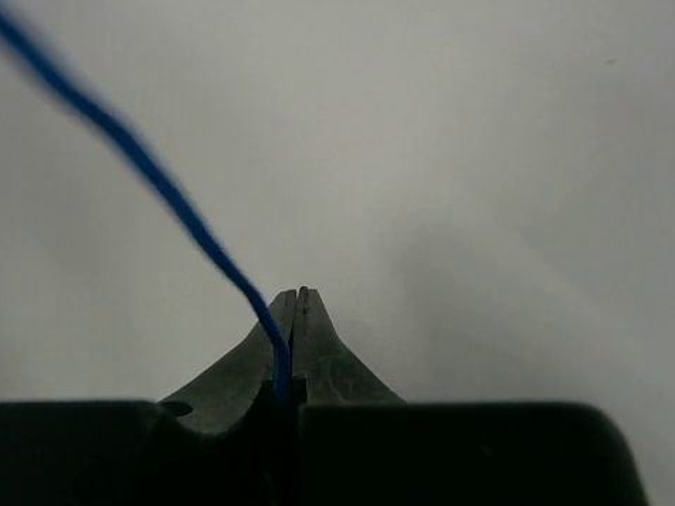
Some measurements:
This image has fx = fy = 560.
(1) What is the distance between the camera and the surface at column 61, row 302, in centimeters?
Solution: Approximately 30.2 cm
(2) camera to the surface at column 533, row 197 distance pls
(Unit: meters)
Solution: Approximately 0.166 m
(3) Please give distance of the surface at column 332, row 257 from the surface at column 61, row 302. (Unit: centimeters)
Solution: Approximately 18.0 cm
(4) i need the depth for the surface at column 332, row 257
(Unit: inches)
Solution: Approximately 8.0 in
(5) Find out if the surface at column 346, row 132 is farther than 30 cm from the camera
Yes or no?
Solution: No
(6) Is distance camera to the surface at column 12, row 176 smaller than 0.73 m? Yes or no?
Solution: Yes
